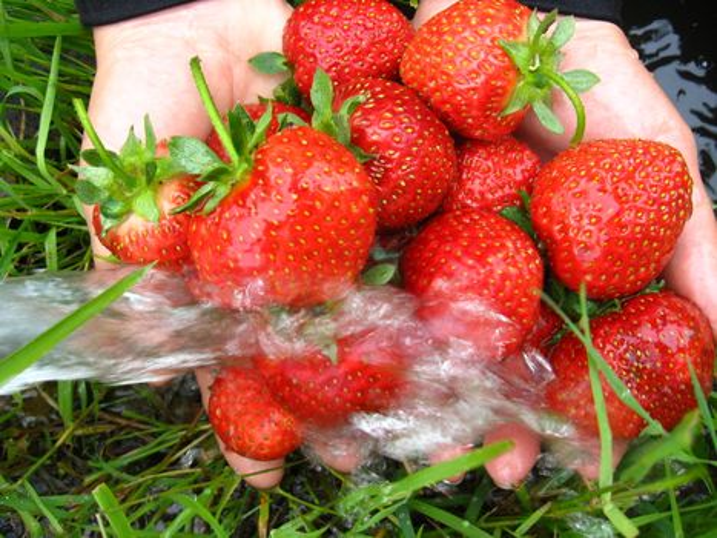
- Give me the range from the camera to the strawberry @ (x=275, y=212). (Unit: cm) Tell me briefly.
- The strawberry @ (x=275, y=212) is at a depth of 33.7cm.
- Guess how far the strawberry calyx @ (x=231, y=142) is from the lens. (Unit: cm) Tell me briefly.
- The strawberry calyx @ (x=231, y=142) is at a depth of 33.8cm.
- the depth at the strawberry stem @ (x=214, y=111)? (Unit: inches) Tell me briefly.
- From the lens, the strawberry stem @ (x=214, y=111) is about 13.4in away.
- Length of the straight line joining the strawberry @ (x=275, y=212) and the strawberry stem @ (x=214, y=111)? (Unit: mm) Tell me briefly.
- The vector from the strawberry @ (x=275, y=212) to the strawberry stem @ (x=214, y=111) has a length of 32mm.
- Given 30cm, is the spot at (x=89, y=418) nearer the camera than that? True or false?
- false
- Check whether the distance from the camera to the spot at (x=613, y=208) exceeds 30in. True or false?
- false
